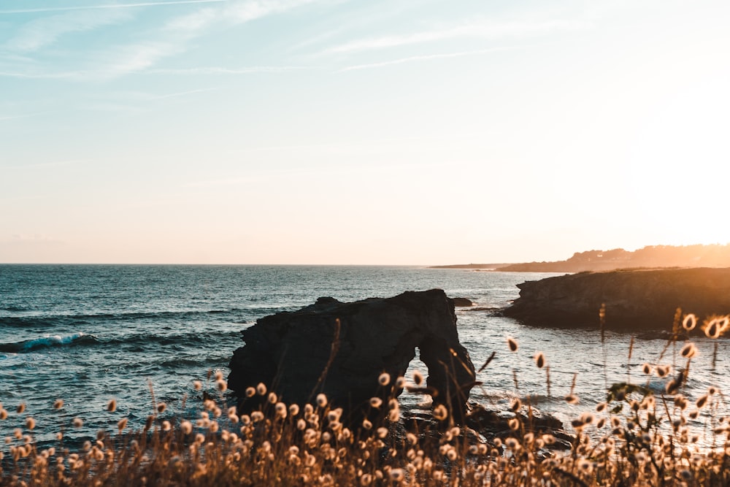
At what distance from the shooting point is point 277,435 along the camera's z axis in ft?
19.8

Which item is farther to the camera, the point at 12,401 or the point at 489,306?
the point at 489,306

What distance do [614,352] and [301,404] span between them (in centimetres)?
2438

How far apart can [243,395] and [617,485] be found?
17.7m

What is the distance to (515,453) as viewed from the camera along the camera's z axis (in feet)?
17.9

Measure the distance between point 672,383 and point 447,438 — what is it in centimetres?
212

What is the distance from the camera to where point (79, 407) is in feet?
70.3

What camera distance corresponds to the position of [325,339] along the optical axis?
742 inches

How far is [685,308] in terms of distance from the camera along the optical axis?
155 ft

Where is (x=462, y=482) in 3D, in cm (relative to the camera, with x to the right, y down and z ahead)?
(102, 249, 579)

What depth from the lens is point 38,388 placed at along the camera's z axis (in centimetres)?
2483

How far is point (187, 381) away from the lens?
26.5 metres

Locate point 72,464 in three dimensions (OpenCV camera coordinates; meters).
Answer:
(-3.03, 2.29, 5.76)

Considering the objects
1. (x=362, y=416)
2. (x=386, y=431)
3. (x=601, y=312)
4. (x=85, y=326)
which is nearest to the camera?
(x=601, y=312)

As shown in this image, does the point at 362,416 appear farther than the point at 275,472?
Yes

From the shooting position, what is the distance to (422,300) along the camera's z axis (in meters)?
20.2

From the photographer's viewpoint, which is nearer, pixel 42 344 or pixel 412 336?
pixel 412 336

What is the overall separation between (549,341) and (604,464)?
37.1m

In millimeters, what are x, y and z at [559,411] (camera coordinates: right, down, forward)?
(6924, 5976, 19781)

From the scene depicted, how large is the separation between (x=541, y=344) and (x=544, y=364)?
36924 mm

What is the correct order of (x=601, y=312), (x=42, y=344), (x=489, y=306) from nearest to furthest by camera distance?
(x=601, y=312) → (x=42, y=344) → (x=489, y=306)

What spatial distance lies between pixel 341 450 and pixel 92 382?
23992 mm

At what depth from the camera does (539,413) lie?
18.5 meters
